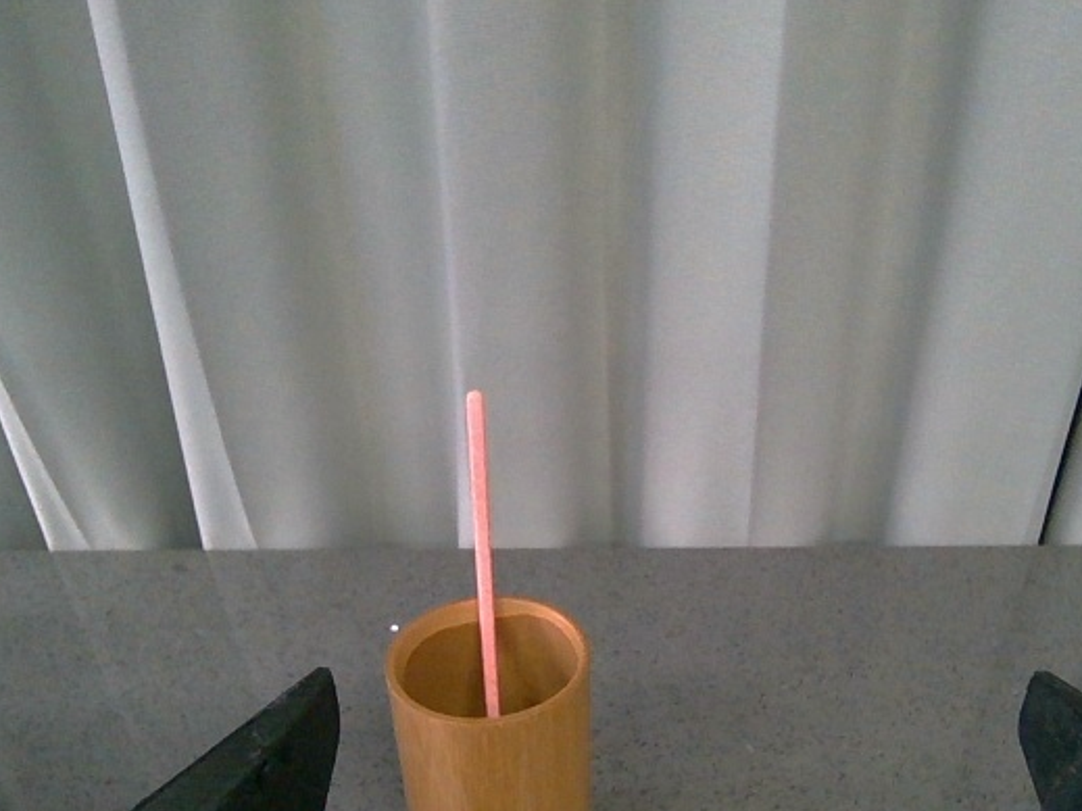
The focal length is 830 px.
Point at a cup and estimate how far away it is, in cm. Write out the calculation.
Location: (495, 787)
Endpoints: (401, 767), (588, 767)
Apparent size = 588 - 401 = 187 px
Real size: about 7.7 cm
Depth = focal length * real size / apparent size = 830 * 7.7 / 187 = 34.2 cm
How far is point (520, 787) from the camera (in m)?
0.325
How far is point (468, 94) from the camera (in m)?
0.476
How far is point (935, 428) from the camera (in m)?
0.613
